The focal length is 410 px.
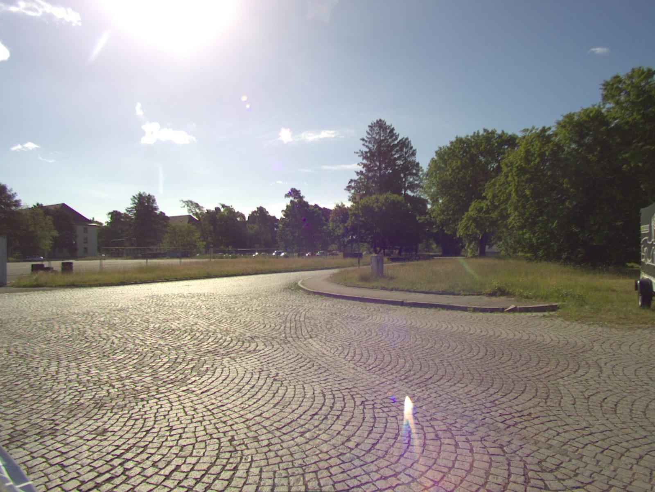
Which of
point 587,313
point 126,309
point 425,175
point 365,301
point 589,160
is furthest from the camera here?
point 425,175

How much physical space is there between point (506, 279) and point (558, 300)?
324cm

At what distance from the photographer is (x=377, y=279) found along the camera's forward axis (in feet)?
52.9

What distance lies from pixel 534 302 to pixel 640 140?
2337 cm

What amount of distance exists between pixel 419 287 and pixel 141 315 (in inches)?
335

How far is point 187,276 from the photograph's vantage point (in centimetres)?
2684

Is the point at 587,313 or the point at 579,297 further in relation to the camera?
the point at 579,297

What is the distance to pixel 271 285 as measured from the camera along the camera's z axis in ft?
69.1

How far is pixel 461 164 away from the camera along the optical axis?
57990 millimetres

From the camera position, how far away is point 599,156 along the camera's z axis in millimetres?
27201

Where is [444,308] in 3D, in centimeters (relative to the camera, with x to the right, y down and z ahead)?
(300, 156, 1061)

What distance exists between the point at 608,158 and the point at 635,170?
196 inches

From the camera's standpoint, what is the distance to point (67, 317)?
9788 mm

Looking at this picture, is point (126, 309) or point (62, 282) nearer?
point (126, 309)

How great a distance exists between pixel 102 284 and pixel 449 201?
144ft

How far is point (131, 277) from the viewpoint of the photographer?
24.8 meters

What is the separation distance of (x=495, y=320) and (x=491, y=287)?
151 inches

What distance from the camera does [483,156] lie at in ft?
185

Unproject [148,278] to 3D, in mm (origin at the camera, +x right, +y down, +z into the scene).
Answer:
(-11077, 1945, 24925)

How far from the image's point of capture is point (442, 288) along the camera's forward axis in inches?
515

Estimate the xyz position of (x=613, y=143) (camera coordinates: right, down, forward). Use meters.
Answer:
(16.70, -5.85, 24.44)

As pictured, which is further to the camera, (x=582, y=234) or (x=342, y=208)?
(x=342, y=208)

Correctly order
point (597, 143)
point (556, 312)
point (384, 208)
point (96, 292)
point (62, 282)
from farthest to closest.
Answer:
point (384, 208), point (597, 143), point (62, 282), point (96, 292), point (556, 312)
